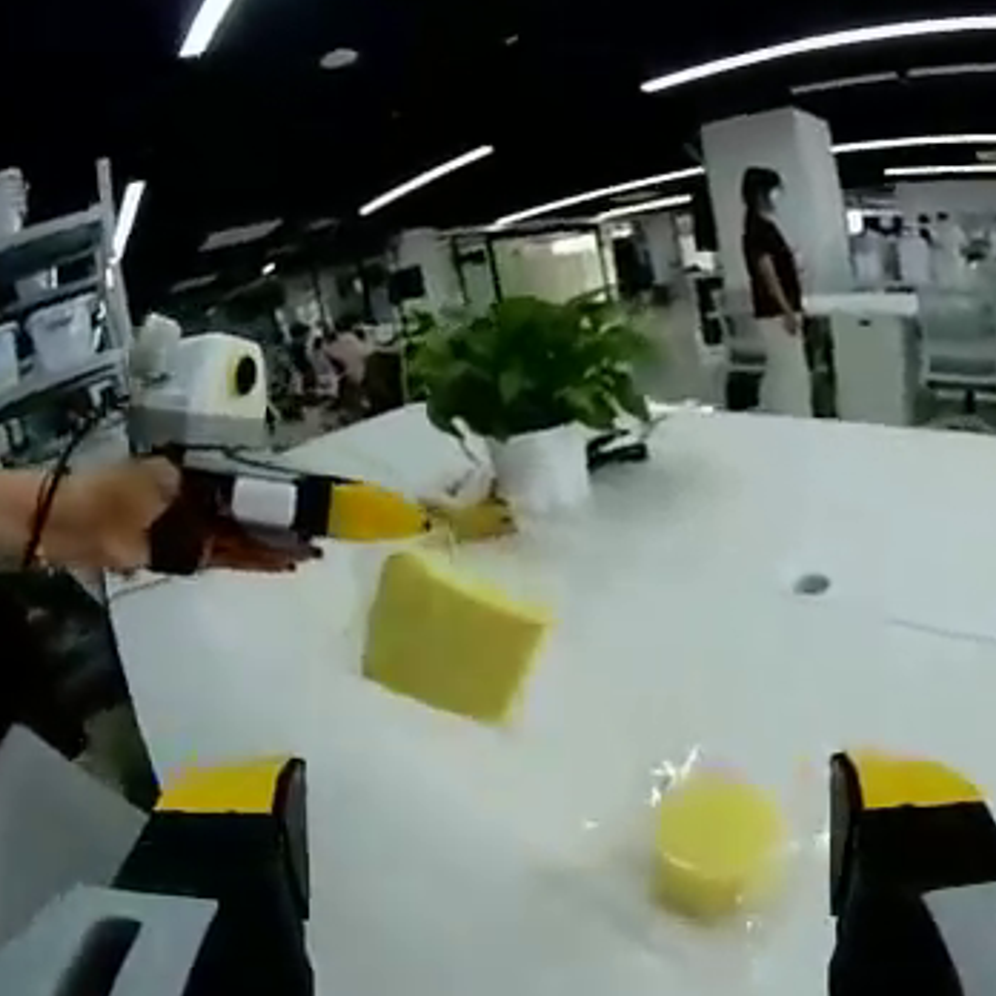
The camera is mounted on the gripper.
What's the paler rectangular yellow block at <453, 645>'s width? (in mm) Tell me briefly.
Somewhere near 88 mm.
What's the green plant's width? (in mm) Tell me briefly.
Somewhere near 186 mm.
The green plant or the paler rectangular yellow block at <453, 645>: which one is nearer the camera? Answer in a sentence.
The nearer one is the paler rectangular yellow block.
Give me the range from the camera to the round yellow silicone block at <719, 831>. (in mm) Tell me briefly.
303 mm.
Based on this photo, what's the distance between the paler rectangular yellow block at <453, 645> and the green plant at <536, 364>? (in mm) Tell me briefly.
~576 mm
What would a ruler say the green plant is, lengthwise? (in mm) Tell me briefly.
Approximately 347 mm.
